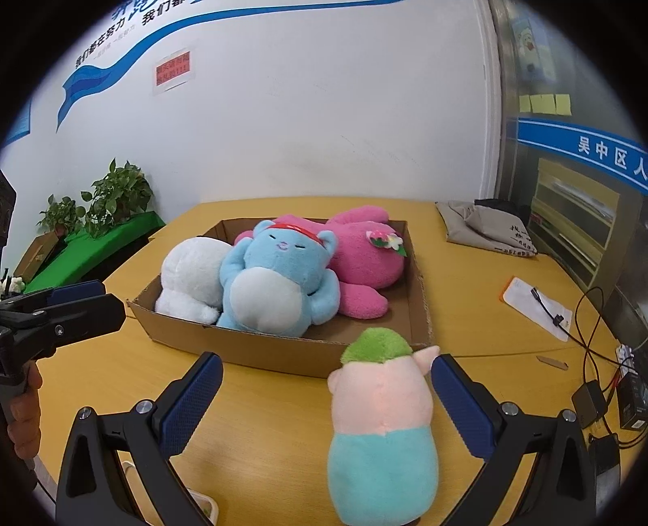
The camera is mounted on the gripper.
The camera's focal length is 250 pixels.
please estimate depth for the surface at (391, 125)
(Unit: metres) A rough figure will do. 0.80 metres
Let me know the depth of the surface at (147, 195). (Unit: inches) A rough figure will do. 40 inches
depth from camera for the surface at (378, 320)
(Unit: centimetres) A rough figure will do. 39 centimetres
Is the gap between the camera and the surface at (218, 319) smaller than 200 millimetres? Nope
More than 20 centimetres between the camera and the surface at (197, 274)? Yep
